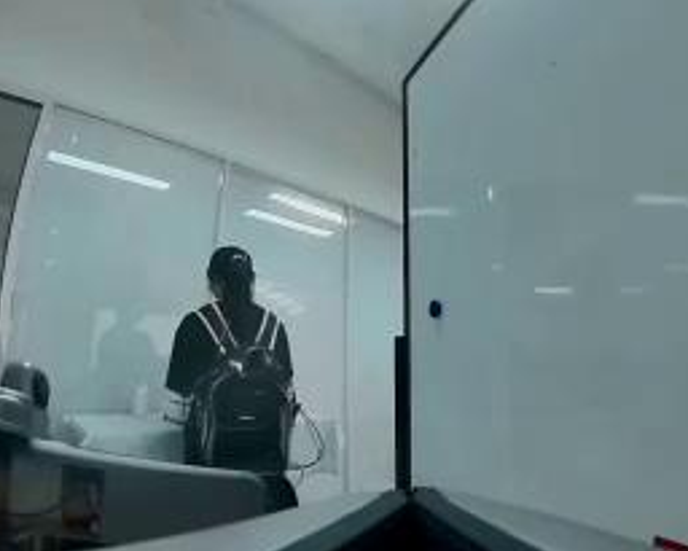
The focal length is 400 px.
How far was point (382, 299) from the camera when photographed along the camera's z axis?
3.45 m

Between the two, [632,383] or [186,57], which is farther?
[186,57]

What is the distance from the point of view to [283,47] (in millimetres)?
2860

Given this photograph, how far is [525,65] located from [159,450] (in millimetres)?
1771

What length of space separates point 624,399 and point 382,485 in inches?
126.08

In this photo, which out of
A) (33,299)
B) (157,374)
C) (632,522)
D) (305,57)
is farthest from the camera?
(305,57)

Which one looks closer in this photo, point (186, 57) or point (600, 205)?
point (600, 205)

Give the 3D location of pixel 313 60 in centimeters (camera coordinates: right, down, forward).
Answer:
(-27.9, -170.3, 304.9)

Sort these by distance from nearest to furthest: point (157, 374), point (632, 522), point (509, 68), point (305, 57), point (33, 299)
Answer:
point (632, 522) < point (509, 68) < point (33, 299) < point (157, 374) < point (305, 57)

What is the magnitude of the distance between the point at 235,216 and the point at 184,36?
3.992ft

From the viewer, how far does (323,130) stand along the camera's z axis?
310.9 cm

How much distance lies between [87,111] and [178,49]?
712 millimetres

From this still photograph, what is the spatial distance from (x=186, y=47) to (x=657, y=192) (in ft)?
9.31

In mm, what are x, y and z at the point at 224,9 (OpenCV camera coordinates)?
(-868, -1822, 2533)

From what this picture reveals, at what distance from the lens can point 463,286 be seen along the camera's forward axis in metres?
0.58

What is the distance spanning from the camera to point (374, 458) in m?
3.08

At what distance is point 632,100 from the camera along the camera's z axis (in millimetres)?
312

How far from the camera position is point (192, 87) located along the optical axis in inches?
95.99

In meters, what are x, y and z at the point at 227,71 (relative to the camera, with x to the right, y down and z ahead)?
(-0.809, -1.362, 2.580)

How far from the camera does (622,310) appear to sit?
31.7cm

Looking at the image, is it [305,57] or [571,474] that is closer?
[571,474]

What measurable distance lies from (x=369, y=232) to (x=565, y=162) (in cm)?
307.1

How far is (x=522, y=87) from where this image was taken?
47.5cm
